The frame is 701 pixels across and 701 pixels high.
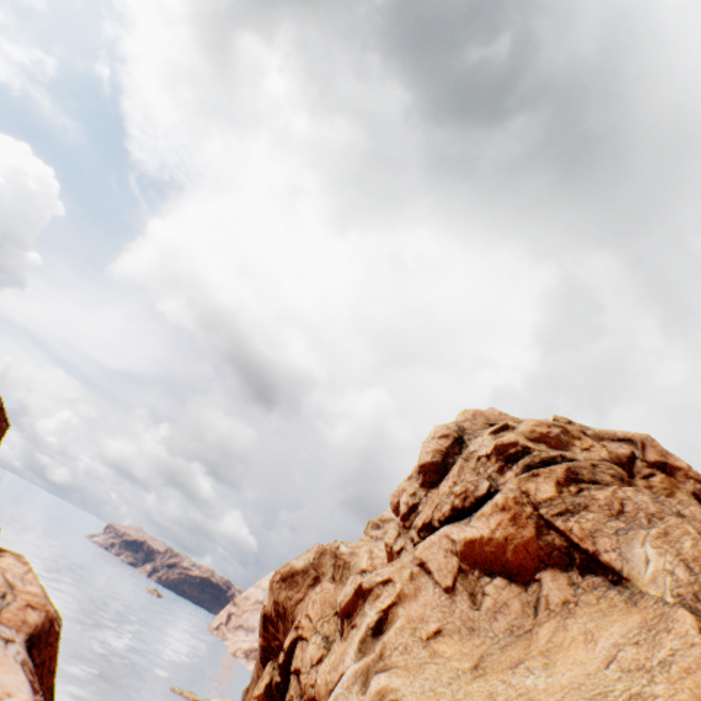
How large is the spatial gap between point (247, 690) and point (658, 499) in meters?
35.7

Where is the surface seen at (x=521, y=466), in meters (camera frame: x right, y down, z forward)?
(8.58, 5.86, 24.95)

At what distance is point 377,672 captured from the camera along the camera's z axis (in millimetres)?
17253

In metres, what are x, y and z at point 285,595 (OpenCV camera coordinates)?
(-5.30, 19.22, 37.28)

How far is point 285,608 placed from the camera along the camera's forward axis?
1442 inches

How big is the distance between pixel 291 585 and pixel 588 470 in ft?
80.2

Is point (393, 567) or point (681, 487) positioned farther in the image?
point (681, 487)

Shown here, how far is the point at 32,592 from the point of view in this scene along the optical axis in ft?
82.0

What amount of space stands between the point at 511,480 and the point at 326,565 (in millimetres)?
18717

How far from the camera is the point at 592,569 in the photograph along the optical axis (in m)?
20.9

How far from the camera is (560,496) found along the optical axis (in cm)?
2302

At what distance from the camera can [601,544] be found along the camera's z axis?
69.6ft

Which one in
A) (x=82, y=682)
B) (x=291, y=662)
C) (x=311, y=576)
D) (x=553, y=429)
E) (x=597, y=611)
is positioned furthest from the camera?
(x=82, y=682)

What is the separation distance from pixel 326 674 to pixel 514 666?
729cm

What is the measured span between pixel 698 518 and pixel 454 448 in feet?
36.9

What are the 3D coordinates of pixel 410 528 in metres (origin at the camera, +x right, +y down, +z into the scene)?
(3.21, 9.90, 26.88)

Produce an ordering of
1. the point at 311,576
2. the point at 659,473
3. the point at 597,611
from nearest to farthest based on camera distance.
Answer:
the point at 597,611 → the point at 659,473 → the point at 311,576

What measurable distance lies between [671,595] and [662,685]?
4.66 m

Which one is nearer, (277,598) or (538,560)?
(538,560)

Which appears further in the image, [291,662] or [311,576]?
[311,576]

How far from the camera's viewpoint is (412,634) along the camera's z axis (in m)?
19.0

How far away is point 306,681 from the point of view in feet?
68.4

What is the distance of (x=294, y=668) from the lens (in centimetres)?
2339
